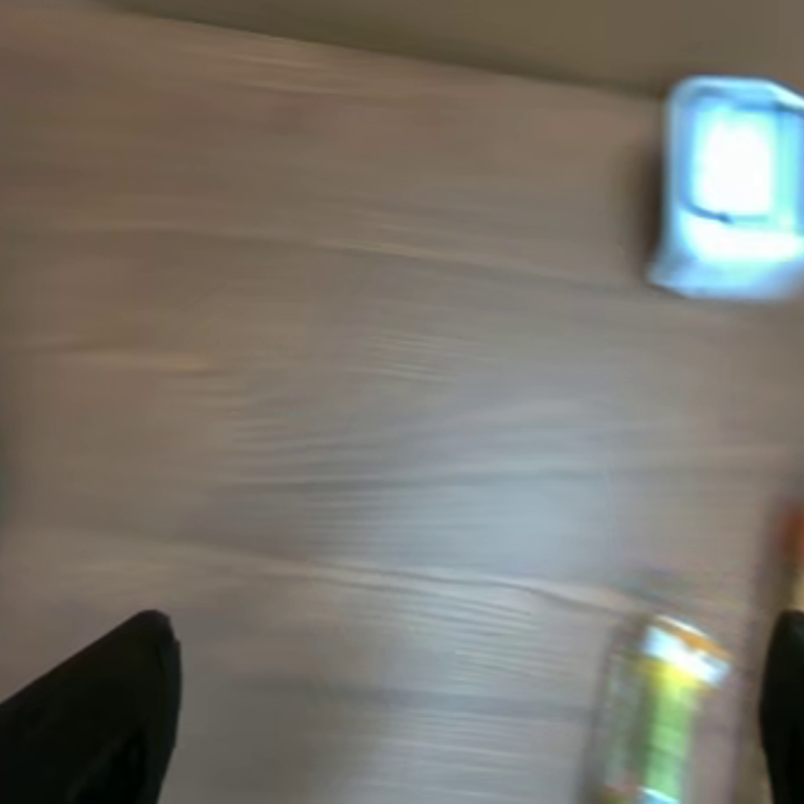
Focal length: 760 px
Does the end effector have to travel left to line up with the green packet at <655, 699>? No
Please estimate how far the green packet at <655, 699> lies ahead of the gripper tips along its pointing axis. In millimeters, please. 234
